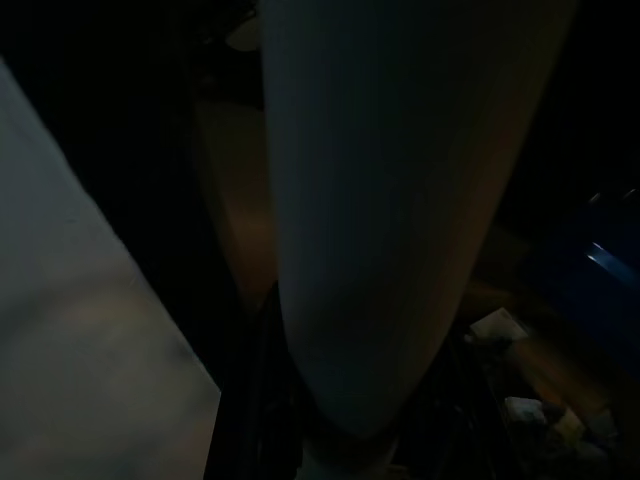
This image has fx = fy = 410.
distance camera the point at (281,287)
The z-distance from the camera to the point at (281,287) is 2.7 inches.
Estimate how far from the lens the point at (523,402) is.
The depth at the point at (523,402) is 24.5 inches.
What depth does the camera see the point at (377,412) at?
Relative to the camera, the point at (377,412) sits at a depth of 2.8 inches.
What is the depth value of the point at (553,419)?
The point at (553,419) has a depth from the camera of 25.0 inches.
